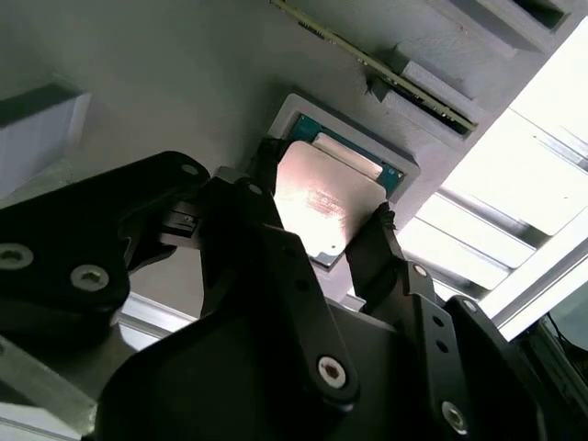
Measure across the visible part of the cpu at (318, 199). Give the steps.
True size ≈ 4.2 cm
Endpoints: (277, 166), (357, 230)
Size in pixels = √((357 − 277)² + (230 − 166)²) = 102 px
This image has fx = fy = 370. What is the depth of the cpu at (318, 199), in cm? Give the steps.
Depth = focal length × true size / size in pixels = 370 × 4.2 / 102 = 15.2 cm
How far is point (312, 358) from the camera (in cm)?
6.2
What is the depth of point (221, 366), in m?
0.063
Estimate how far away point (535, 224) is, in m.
0.170
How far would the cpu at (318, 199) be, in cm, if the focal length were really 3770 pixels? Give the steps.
Depth = focal length × true size / size in pixels = 3770 × 4.2 / 102 = 155.2 cm
